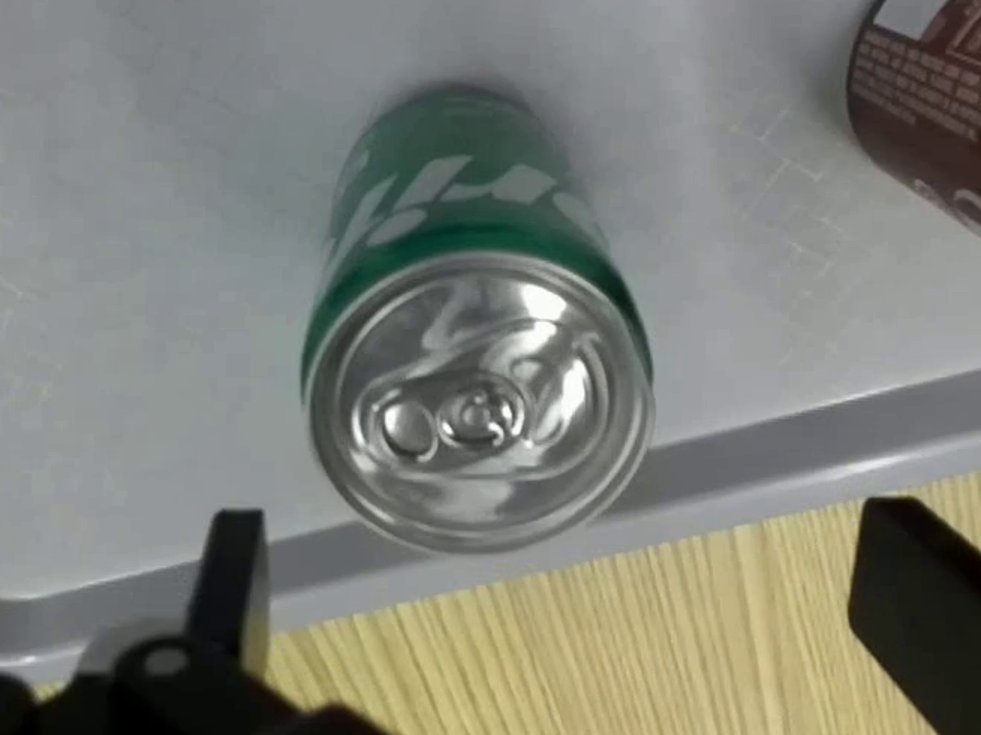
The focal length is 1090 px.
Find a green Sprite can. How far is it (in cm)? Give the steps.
Pixel: (475, 364)
Edges: (304, 396), (609, 259)
Apparent size = sqrt((609 - 304)**2 + (396 - 259)**2) = 334 px
Physical size ~ 5.1 cm
Depth = focal length * physical size / apparent size = 1090 * 5.1 / 334 = 16.6 cm
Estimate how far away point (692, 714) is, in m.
0.337
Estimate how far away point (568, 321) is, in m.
0.162
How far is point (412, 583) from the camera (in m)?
0.296
